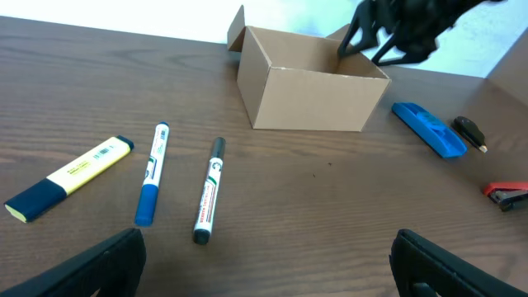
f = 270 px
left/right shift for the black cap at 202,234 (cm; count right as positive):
-5.6
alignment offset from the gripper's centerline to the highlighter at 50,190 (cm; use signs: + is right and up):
-18.7, -6.2
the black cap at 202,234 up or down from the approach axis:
down
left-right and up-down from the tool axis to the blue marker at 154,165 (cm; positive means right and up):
-11.6, -6.6
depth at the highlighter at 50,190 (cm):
23.1
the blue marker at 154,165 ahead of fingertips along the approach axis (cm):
17.1
